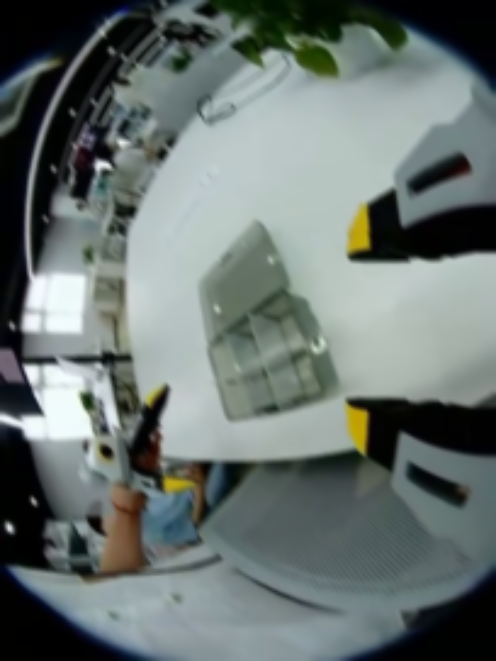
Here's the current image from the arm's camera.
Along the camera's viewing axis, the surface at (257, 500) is 234 millimetres out.
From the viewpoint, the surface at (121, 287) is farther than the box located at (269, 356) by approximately 3912 millimetres.
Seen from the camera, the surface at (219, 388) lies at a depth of 301 millimetres.
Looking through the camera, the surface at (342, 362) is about 222 millimetres away.
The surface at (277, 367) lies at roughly 243 millimetres from the camera.
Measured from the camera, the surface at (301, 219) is 258 millimetres away.
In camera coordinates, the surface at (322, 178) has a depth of 229 millimetres.
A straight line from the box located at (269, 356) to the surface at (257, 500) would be 205 millimetres long.
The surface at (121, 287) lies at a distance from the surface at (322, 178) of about 4994 millimetres.
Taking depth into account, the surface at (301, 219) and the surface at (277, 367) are 191 millimetres apart.
